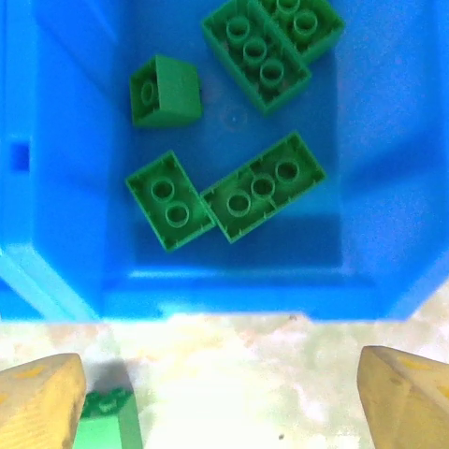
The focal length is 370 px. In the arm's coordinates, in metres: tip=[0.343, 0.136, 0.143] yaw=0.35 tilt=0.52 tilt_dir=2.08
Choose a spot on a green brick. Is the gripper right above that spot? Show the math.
Green brick: pixel (109, 421)
Spot straight below the gripper: (235, 316)
Offset right in the picture ≈ -0.070 m
Offset up in the picture ≈ -0.060 m
Picture right, in the arm's axes = (cos(yaw), sin(yaw)) = (cos(0.35), sin(0.35)) = (0.939, 0.343)
Picture up, in the arm's axes = (-sin(yaw), cos(yaw)) = (-0.343, 0.939)
Move = offset right × picture right + offset up × picture up = -0.070 × (0.939, 0.343) + (-0.060) × (-0.343, 0.939) = (-0.045, -0.080) m
Goal = tip + move = (0.343, 0.136) + (-0.045, -0.080) = (0.298, 0.056) m
Length of the move = √((-0.045)² + (-0.080)²) = 0.092 m
Lined up (within 0.02 m)? 0.092 ≥ 0.02, so no
